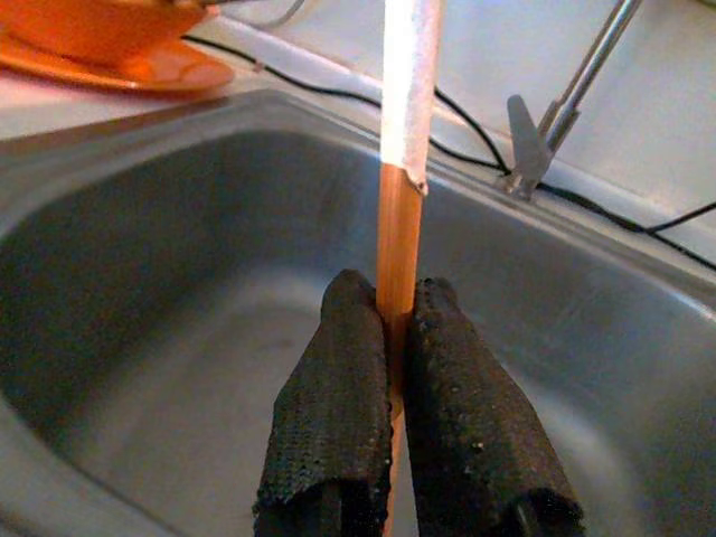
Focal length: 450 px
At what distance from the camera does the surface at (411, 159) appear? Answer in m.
The camera is 0.074 metres from the surface at (411, 159).

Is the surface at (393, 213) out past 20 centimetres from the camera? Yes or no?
No.

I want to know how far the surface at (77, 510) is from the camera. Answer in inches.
Roughly 3.7 inches from the viewpoint.

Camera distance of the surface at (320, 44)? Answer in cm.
Close to 47.0 centimetres.

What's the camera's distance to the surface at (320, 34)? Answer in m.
Roughly 0.465 metres from the viewpoint.

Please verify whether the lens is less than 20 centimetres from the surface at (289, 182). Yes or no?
No.

